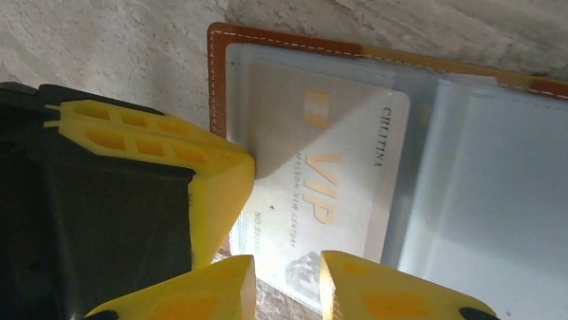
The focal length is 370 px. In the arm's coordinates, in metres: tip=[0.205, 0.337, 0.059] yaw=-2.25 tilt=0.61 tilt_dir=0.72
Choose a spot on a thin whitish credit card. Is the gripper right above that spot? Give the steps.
Thin whitish credit card: pixel (323, 136)
Where the gripper would land: (346, 209)
Offset right in the picture ≈ -0.009 m
Offset up in the picture ≈ 0.024 m
Picture right, in the arm's axes = (cos(yaw), sin(yaw)) = (cos(-2.25), sin(-2.25)) = (-0.628, -0.778)
Picture up, in the arm's axes = (-sin(yaw), cos(yaw)) = (0.778, -0.628)
Move = offset right · picture right + offset up · picture up = -0.009 · (-0.628, -0.778) + 0.024 · (0.778, -0.628) = (0.024, -0.008) m
Target = tip + move = (0.205, 0.337) + (0.024, -0.008) = (0.229, 0.329) m
Distance to move = √(0.024² + (-0.008)²) = 0.025 m
Lined up (within 0.02 m)? 0.025 ≥ 0.02, so no
